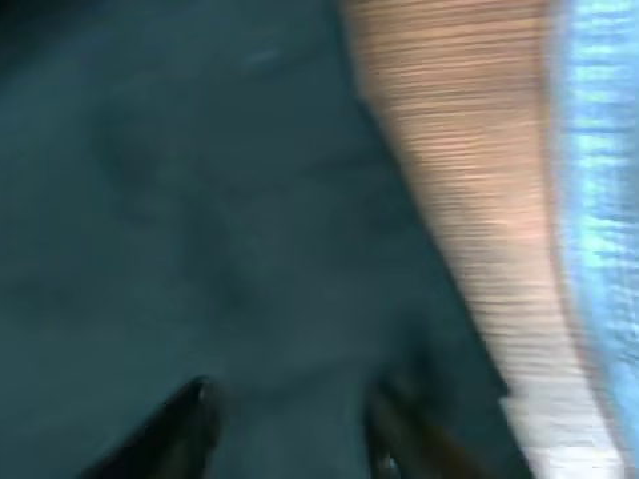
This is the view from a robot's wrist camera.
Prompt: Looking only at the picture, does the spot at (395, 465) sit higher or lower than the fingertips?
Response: In the picture, the spot at (395, 465) appears lower than the fingertips.

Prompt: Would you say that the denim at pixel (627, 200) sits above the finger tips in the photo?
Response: Yes.

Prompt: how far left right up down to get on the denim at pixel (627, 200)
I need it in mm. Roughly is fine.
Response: That's 116mm right and 22mm up.

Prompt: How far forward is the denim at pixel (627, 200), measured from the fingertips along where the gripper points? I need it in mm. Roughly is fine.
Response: Something like 69mm.

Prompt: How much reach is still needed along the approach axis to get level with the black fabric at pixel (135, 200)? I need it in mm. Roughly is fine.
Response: Around 94mm to go.

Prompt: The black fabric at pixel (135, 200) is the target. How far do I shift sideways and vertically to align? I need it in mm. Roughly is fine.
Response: The move is 64mm left and 12mm up.

